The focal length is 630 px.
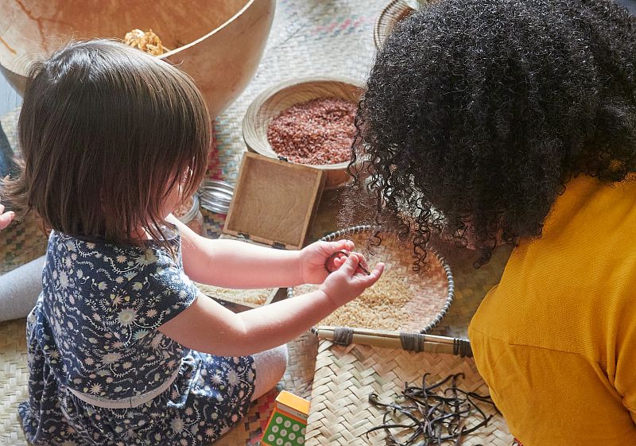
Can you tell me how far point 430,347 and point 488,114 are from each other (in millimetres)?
594

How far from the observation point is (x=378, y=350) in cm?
120

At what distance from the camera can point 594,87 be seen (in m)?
0.73

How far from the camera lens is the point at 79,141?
34.0 inches

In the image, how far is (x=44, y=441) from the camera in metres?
1.21

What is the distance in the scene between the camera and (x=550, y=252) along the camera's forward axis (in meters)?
0.77

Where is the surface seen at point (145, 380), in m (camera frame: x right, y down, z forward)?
(-0.30, 0.28, 1.12)

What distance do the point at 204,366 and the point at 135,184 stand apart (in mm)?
472

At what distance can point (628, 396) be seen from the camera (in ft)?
2.49

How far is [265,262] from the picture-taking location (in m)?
1.28

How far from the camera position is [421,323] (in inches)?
53.1

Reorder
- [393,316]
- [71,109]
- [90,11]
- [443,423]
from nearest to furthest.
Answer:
[71,109]
[443,423]
[393,316]
[90,11]

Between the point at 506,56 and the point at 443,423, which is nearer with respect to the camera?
the point at 506,56

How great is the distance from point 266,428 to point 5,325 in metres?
0.73

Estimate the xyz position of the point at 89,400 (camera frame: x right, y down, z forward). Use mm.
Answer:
(-395, 306, 1097)

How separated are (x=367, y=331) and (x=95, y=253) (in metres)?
0.52

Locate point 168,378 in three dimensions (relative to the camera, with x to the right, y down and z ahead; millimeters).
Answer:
(-272, 281, 1151)

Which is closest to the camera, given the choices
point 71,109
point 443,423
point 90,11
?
point 71,109

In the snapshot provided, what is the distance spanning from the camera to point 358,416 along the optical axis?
1.12 meters

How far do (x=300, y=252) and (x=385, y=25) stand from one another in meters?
0.91

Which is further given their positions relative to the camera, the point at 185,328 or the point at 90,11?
the point at 90,11

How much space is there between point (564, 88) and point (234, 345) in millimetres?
647

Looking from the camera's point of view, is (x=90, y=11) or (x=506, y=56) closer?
(x=506, y=56)
